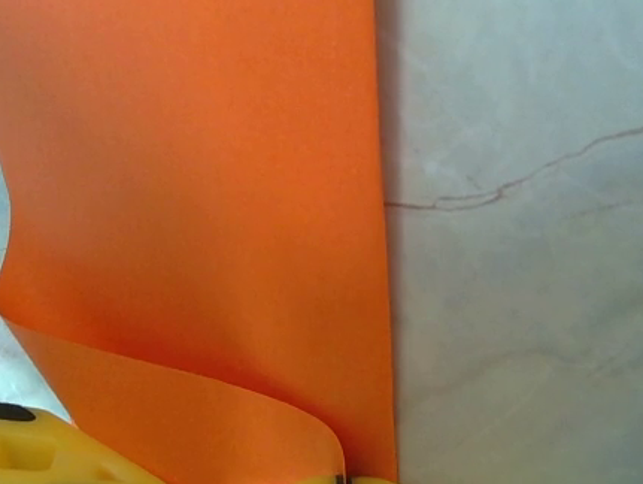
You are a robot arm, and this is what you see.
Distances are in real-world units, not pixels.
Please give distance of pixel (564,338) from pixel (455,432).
0.021 metres
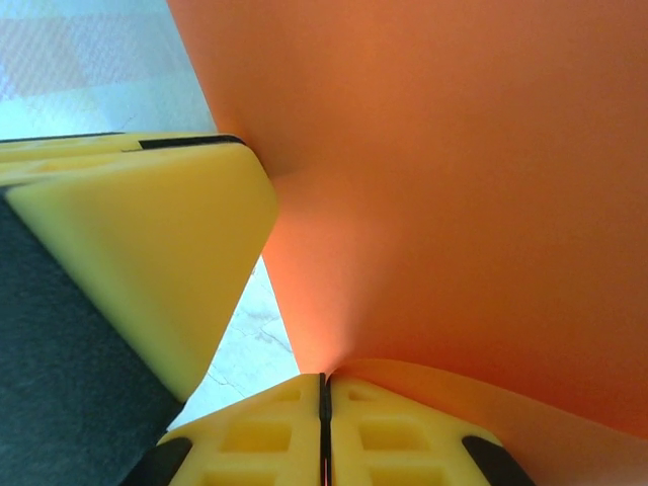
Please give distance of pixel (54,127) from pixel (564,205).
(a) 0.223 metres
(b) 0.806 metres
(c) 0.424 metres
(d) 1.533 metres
a
